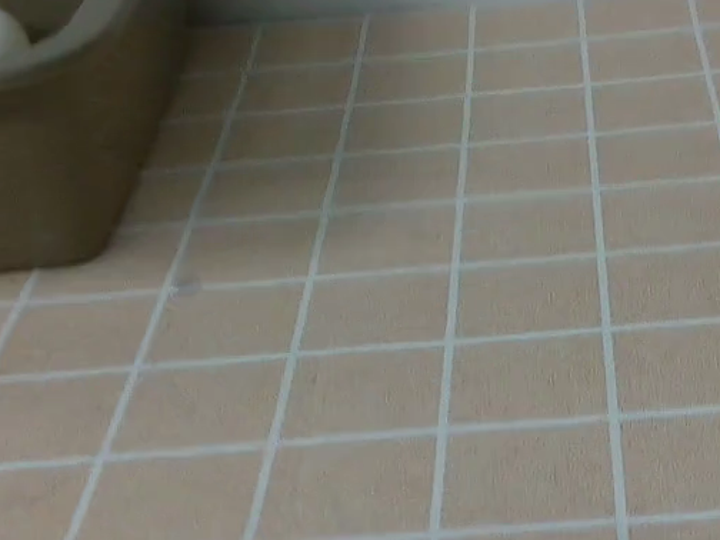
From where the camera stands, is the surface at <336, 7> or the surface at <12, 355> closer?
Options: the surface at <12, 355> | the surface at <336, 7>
the surface at <12, 355>

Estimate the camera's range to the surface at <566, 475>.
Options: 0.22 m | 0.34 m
0.34 m

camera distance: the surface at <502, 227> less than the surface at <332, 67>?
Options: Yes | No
Yes

